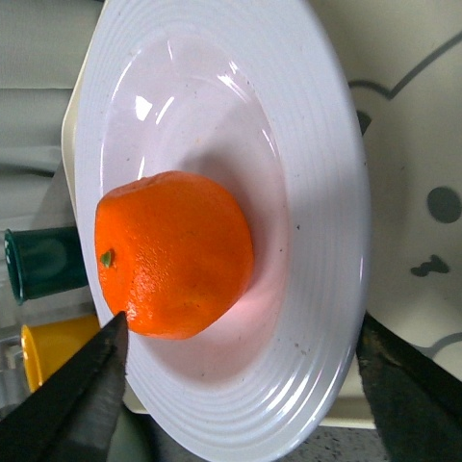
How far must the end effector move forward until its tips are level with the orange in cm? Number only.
4.5
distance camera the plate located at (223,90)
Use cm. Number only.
17.0
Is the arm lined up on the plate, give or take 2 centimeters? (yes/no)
no
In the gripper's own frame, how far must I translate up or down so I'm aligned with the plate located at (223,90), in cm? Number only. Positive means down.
-4.0
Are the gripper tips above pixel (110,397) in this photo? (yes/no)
yes
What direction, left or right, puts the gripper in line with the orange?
left
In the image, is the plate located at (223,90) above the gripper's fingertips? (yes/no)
yes
